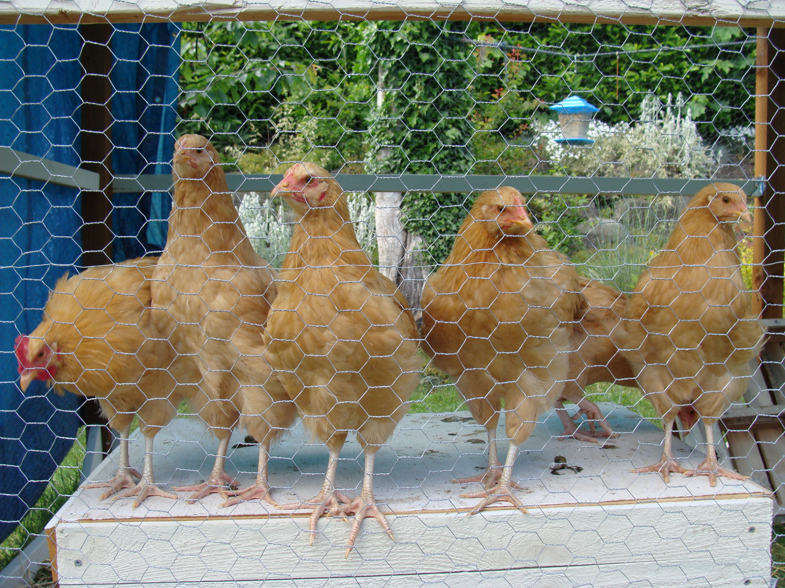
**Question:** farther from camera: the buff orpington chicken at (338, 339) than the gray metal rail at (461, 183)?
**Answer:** no

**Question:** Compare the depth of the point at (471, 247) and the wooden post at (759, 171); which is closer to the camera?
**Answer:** That's the point at (471, 247).

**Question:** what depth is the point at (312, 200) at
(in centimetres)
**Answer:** 74 centimetres or so.

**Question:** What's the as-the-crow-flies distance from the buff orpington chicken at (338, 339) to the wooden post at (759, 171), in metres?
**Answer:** Roughly 0.66 metres in a straight line.

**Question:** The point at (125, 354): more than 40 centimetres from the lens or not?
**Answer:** yes

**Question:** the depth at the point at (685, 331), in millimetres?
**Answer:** I'd estimate 809 millimetres.

